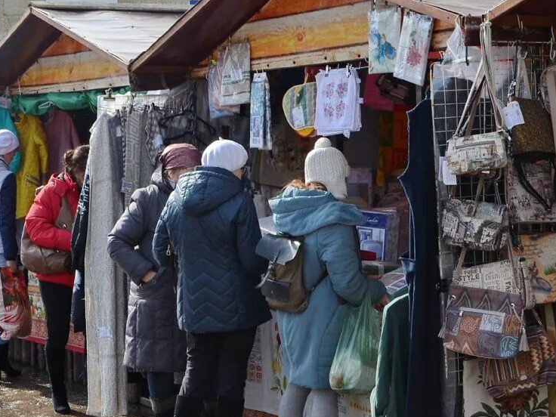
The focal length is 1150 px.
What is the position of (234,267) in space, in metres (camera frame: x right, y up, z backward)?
(-0.23, -0.32, -6.22)

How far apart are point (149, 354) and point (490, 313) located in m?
2.45

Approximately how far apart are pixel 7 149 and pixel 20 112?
1074 millimetres

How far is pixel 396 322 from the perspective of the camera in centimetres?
547

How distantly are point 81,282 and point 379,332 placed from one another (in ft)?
8.11

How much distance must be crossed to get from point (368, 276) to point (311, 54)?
4.19ft

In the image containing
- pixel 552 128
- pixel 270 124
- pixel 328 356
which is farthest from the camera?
pixel 270 124

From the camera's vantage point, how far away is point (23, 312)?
8.88 meters

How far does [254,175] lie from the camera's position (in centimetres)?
774

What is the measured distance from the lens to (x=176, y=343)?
6.74m

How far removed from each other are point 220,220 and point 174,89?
1.83 metres

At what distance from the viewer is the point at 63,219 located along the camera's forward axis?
7857 mm

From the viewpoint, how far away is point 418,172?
5.30 m

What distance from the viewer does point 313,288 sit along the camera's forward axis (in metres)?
6.01

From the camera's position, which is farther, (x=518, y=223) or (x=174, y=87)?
(x=174, y=87)

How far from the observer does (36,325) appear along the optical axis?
9548 millimetres

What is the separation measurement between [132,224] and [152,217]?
121mm

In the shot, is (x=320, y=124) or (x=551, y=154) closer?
(x=551, y=154)

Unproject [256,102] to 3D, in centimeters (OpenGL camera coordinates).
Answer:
(-13, 65, -706)

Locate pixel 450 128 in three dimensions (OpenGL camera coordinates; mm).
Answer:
(762, 357, -5208)

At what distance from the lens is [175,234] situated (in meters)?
6.26

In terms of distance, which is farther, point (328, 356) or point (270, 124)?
point (270, 124)

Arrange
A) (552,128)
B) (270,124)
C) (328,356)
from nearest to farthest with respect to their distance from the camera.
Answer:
(552,128) < (328,356) < (270,124)
